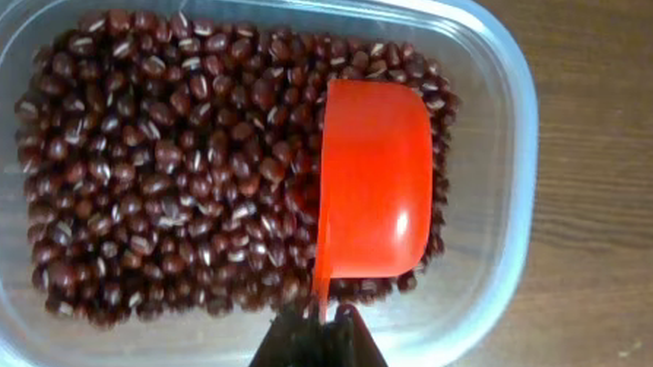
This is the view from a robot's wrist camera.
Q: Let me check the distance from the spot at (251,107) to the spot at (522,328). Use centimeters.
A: 19.9
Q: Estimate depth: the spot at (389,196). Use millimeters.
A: 113
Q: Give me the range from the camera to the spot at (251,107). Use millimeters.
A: 148
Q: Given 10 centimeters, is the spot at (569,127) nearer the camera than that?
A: No.
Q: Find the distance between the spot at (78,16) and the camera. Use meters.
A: 0.124
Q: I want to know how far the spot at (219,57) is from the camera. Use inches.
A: 5.7
